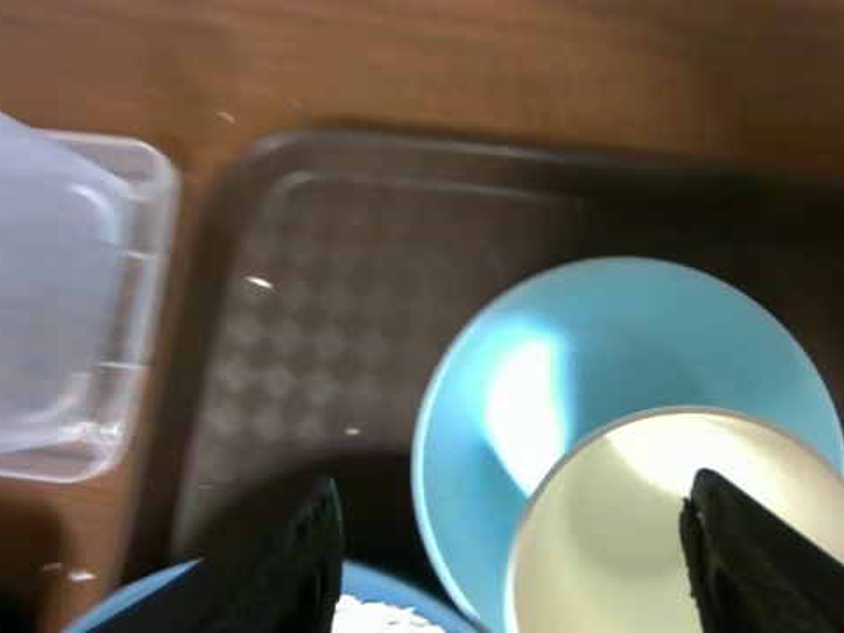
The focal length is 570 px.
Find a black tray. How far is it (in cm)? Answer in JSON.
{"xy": [389, 227], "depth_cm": 22.9}
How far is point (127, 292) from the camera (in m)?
0.233
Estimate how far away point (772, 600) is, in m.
0.065
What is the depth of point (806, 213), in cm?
21.2
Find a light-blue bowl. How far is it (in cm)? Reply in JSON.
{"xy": [623, 334], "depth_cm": 20.0}
